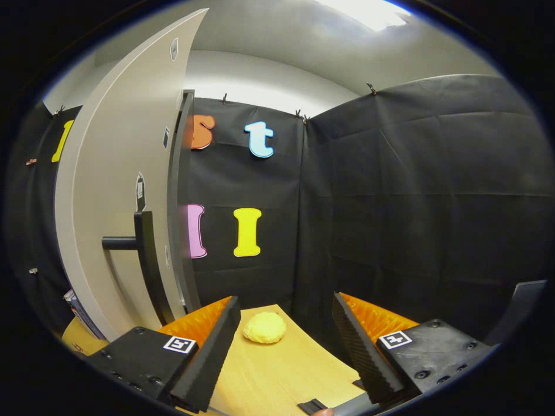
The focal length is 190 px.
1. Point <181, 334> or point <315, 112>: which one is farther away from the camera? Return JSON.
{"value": "point <315, 112>"}
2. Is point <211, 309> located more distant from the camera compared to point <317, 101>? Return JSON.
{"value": false}
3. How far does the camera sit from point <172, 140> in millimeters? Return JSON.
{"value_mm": 342}
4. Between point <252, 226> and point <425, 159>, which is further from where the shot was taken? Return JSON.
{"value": "point <252, 226>"}
